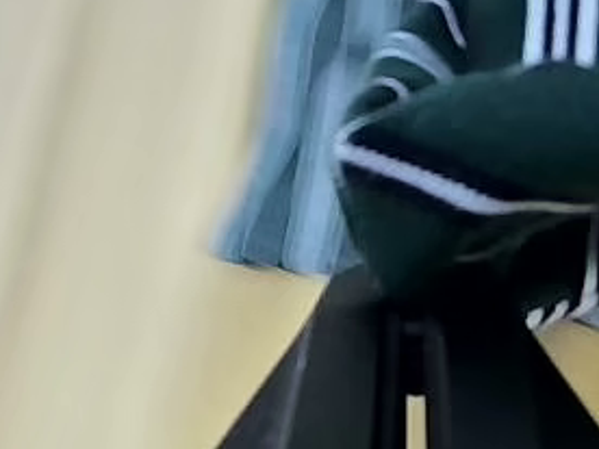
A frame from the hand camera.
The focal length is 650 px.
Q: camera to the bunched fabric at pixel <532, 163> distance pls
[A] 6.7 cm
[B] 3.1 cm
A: [A]
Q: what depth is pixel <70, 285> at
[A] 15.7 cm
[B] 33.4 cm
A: [B]
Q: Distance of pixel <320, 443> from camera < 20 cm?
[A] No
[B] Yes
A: [B]
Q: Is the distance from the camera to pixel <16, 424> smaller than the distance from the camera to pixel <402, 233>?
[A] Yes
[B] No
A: [B]
